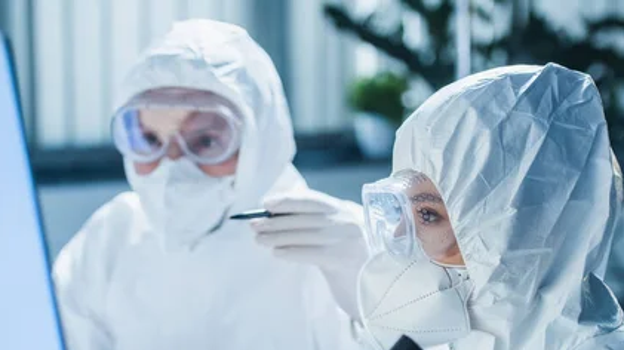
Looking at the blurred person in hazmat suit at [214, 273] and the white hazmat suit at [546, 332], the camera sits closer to the white hazmat suit.
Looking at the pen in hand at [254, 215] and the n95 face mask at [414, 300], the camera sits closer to the n95 face mask.
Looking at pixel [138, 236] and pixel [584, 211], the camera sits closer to pixel [584, 211].
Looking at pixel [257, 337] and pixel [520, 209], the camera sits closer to pixel [520, 209].
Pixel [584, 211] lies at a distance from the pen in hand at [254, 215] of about 0.55 meters.
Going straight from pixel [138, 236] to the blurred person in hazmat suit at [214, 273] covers 0.13 meters.
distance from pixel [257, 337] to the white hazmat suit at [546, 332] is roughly 0.67 meters
